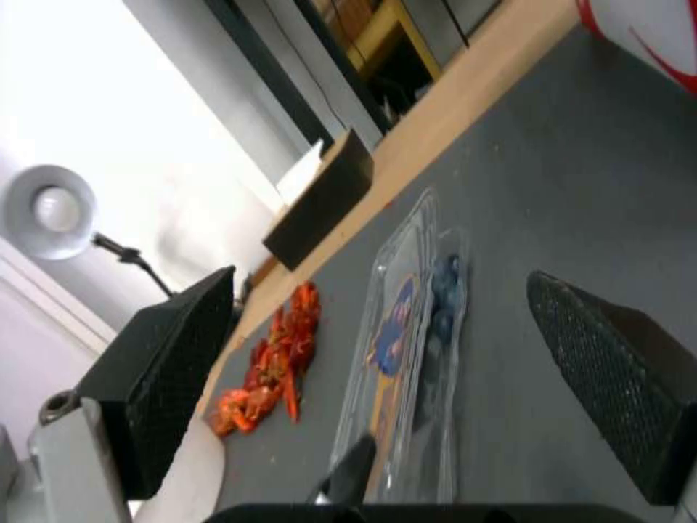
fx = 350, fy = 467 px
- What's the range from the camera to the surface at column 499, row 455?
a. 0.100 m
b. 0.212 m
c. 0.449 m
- b
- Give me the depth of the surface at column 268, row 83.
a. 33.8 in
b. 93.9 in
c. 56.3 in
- a
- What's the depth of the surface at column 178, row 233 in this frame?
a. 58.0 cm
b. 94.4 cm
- b
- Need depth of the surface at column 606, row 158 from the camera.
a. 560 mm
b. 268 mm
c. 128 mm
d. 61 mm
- b
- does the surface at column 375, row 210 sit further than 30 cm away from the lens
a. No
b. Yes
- b
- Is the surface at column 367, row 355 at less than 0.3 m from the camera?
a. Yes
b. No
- b
